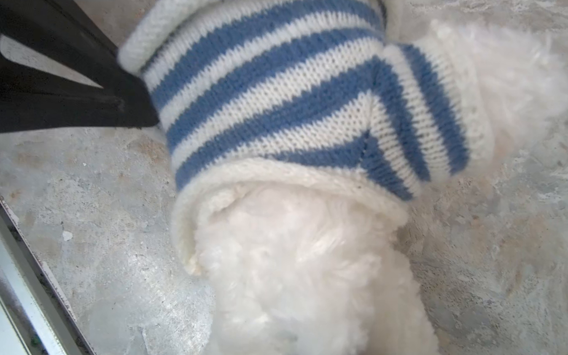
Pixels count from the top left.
Looking at this photo, what's the depth of point (x=545, y=57)?
(a) 78 millimetres
(b) 133 millimetres
(c) 27 millimetres
(d) 45 millimetres

(a)

Distance of point (x=270, y=48) relative to point (x=251, y=55)?

6 millimetres

In terms of distance from the camera, does point (x=549, y=139) exceed point (x=349, y=195)?
(a) No
(b) Yes

(b)

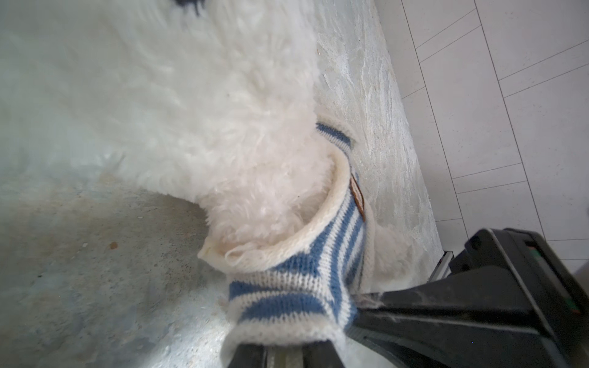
Looking at this photo, what's the depth of point (x=420, y=141)?
(a) 327 millimetres
(b) 594 millimetres
(c) 1081 millimetres
(d) 180 millimetres

(b)

Distance of point (x=295, y=223) relative to point (x=418, y=172)?
(a) 854 millimetres
(b) 531 millimetres
(c) 1374 millimetres
(d) 2211 millimetres

(b)

In terms of distance from the camera, does point (x=100, y=263) exceed point (x=306, y=356)?
(a) Yes
(b) No

(a)

